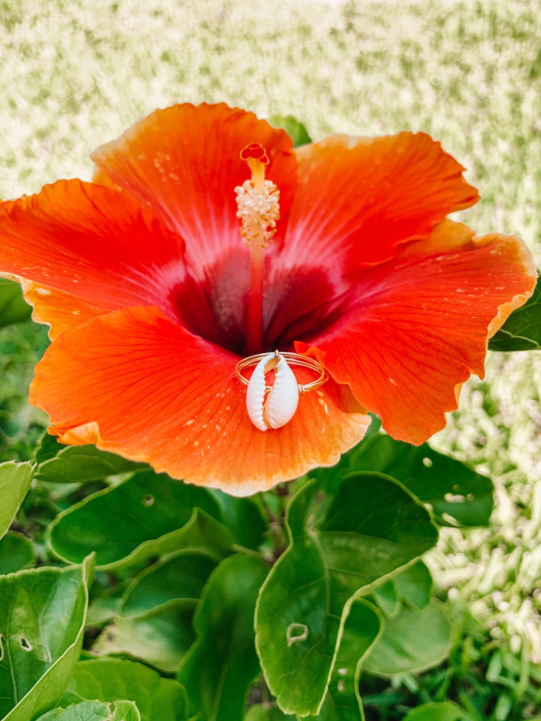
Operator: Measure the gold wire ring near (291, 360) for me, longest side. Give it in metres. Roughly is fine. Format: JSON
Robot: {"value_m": 0.02}
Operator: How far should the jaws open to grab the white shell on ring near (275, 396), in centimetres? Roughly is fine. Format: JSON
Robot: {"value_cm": 1}
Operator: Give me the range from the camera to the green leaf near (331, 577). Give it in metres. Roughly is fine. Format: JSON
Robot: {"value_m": 0.25}
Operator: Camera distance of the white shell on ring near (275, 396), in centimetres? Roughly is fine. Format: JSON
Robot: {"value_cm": 19}
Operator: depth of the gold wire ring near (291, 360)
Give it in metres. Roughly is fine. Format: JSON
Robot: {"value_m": 0.22}
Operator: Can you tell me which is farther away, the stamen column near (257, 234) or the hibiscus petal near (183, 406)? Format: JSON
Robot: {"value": "stamen column"}
